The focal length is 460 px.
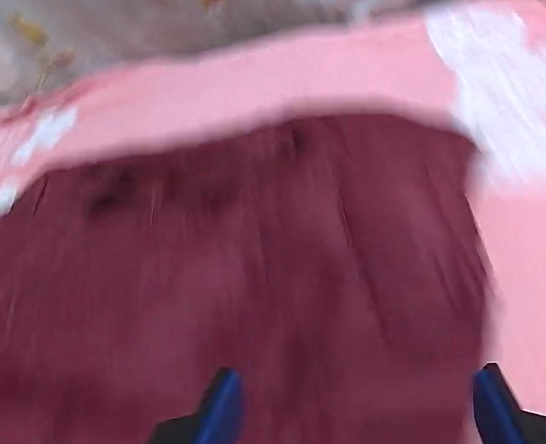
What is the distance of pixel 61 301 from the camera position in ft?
1.180

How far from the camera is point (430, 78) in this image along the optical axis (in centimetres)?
42.1

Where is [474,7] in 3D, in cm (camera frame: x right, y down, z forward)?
(21.6, -25.0, 45.2)

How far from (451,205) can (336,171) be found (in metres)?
0.087

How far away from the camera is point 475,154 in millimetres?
324

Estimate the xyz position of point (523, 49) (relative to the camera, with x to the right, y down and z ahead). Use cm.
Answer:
(24.9, -18.5, 40.7)

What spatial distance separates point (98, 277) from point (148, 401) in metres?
0.138

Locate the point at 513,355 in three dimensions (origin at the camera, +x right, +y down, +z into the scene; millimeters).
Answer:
(124, 69, 211)

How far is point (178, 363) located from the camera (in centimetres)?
27.4

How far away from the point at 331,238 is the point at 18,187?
48.3cm

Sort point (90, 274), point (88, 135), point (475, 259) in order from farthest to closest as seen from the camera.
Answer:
point (88, 135), point (90, 274), point (475, 259)

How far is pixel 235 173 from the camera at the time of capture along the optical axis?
373 millimetres

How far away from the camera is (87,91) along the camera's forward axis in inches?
25.05

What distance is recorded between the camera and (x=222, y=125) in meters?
0.480

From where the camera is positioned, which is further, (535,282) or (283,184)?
(283,184)

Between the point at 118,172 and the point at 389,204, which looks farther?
the point at 118,172

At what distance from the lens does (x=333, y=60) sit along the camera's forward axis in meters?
0.474

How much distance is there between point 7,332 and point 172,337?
0.188 meters

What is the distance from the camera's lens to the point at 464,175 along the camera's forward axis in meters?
0.303

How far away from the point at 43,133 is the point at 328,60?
1.397 feet

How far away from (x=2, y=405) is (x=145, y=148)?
307 mm

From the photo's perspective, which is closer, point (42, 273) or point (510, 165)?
point (510, 165)

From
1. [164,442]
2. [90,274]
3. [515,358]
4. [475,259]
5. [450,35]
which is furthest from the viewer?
[450,35]
